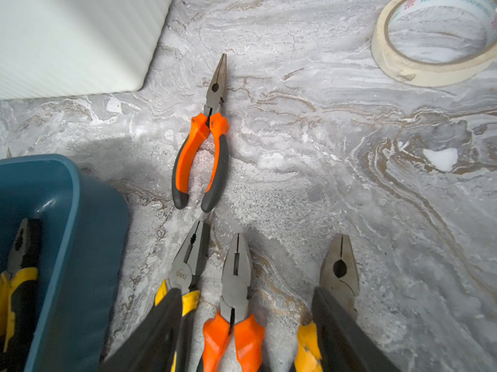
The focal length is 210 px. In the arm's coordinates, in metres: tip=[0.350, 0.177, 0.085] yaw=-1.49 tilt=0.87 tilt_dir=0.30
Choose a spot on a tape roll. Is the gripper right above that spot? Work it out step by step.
Tape roll: pixel (495, 13)
Where the gripper would land: (274, 289)
Offset right in the image ≈ 0.200 m
Offset up in the image ≈ 0.207 m
Image right, in the arm's axes = (cos(yaw), sin(yaw)) = (cos(-1.49), sin(-1.49)) = (0.081, -0.997)
Image up, in the arm's axes = (-sin(yaw), cos(yaw)) = (0.997, 0.081)
Move = offset right · image right + offset up · image up = 0.200 · (0.081, -0.997) + 0.207 · (0.997, 0.081) = (0.223, -0.183) m
Target = tip + move = (0.350, 0.177) + (0.223, -0.183) = (0.573, -0.006) m
Length of the move = √(0.223² + (-0.183)²) = 0.288 m
Lined up (within 0.02 m)? 0.288 ≥ 0.02, so no
